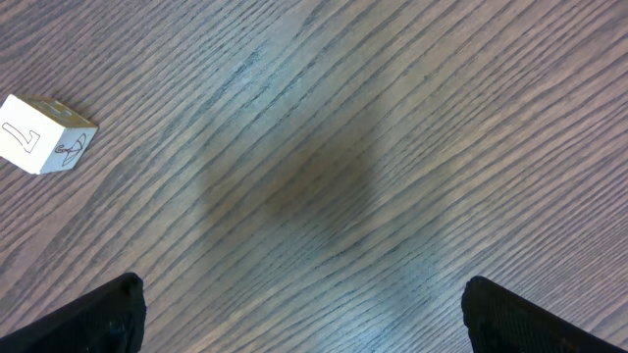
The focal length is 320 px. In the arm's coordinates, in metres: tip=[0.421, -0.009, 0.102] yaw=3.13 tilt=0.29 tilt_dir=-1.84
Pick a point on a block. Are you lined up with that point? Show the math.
Block: at (46, 133)
Spot straight below the gripper: (298, 205)
Gap right in the image: about -0.129 m
Gap up in the image: about 0.046 m
Image right, in the arm's axes = (cos(yaw), sin(yaw)) = (cos(3.13), sin(3.13)) = (-1.000, 0.012)
Image up, in the arm's axes = (-sin(yaw), cos(yaw)) = (-0.012, -1.000)
Move = gap right * image right + gap up * image up = -0.129 * (-1.000, 0.012) + 0.046 * (-0.012, -1.000) = (0.128, -0.048) m
Target = tip + move = (0.421, -0.009) + (0.128, -0.048) = (0.549, -0.057) m
Distance to move = sqrt(0.128^2 + (-0.048)^2) = 0.137 m
Lined up (within 0.02 m)? 0.137 >= 0.02, so no
